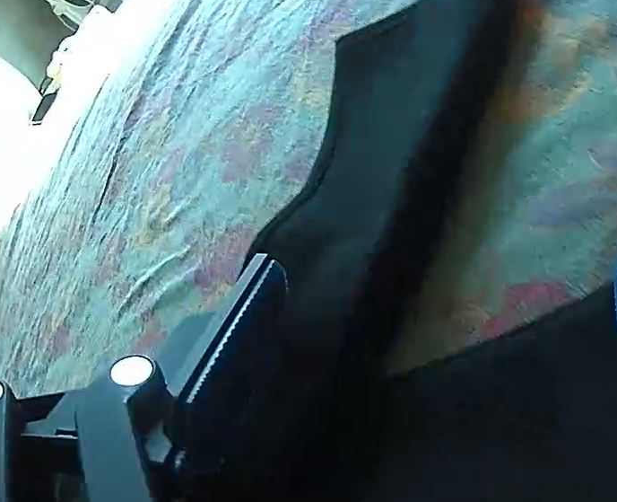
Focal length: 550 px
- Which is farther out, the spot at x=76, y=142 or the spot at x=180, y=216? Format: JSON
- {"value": "spot at x=76, y=142"}
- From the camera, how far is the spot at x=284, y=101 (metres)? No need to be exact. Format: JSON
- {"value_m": 0.36}
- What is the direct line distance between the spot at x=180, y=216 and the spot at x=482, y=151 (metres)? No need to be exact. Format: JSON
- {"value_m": 0.25}
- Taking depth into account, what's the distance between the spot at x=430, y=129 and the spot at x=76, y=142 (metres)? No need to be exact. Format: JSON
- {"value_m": 0.87}
